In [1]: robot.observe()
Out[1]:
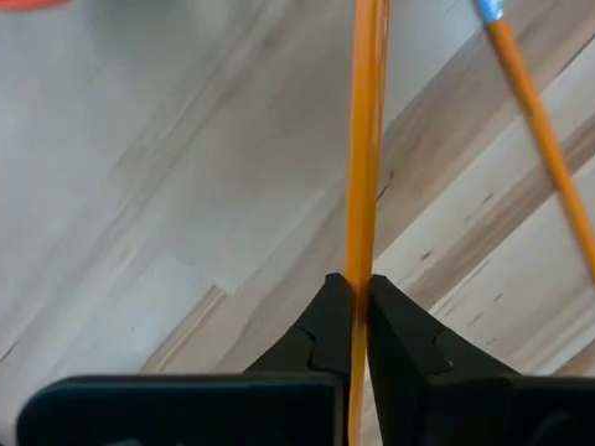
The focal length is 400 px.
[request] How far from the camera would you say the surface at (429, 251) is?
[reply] Approximately 21.6 cm.
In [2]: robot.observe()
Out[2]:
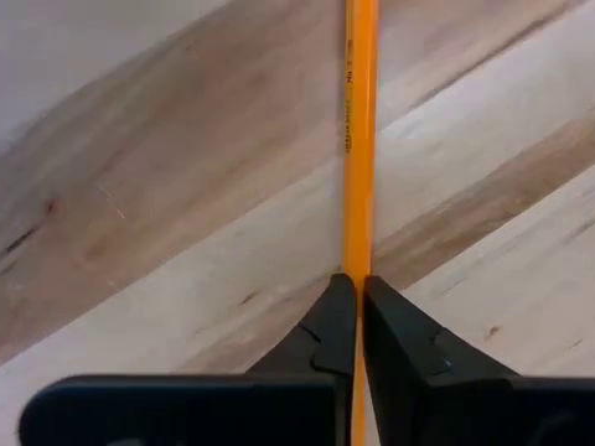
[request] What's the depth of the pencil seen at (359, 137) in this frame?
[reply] The pencil seen at (359, 137) sits about 10.1 cm away.
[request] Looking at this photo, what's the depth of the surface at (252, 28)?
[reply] About 9.8 cm from the camera.
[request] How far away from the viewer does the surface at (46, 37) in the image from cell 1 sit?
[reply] About 19.2 cm from the camera.
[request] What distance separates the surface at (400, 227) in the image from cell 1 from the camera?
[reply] I'd say 21.3 cm.
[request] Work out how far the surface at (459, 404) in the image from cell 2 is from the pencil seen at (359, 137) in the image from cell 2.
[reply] They're about 7.2 cm apart.
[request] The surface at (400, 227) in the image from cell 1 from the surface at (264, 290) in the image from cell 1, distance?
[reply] roughly 8.5 cm
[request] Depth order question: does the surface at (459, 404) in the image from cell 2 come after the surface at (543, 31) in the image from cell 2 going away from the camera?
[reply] No.
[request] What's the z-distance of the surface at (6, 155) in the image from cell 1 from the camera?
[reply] Roughly 21.0 cm from the viewpoint.
